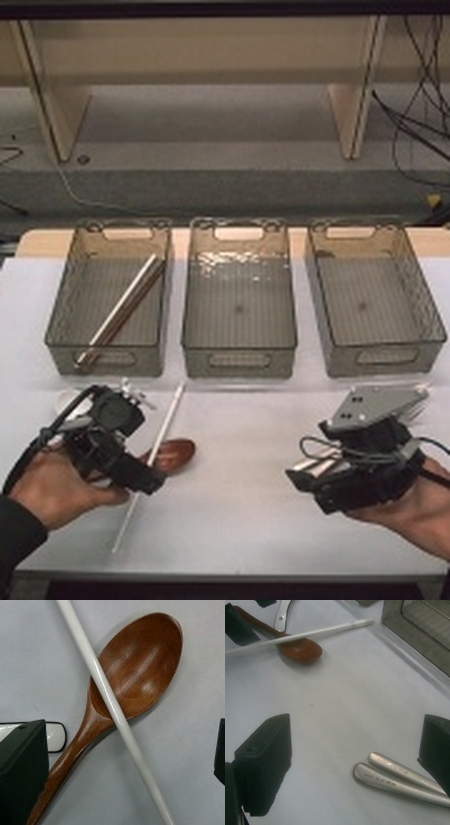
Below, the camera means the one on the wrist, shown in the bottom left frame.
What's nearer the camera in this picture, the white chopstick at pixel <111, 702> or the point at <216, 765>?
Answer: point at <216, 765>
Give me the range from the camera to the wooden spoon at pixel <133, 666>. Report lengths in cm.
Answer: 13.2
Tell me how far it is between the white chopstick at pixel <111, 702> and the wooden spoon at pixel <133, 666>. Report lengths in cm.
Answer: 2.3
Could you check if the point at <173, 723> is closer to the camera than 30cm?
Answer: Yes.
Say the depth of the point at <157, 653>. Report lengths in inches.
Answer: 5.2
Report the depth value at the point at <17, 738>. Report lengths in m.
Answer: 0.079
